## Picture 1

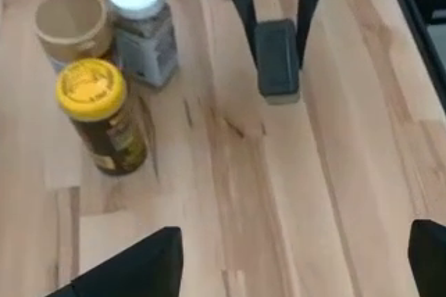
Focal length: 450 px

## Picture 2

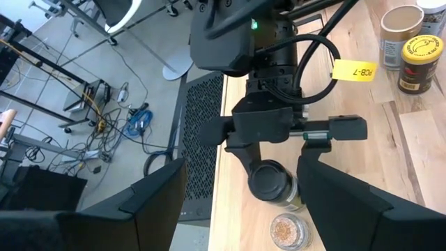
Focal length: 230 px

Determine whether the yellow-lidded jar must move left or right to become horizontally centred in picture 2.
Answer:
left
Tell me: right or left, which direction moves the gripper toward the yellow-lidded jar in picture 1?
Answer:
left
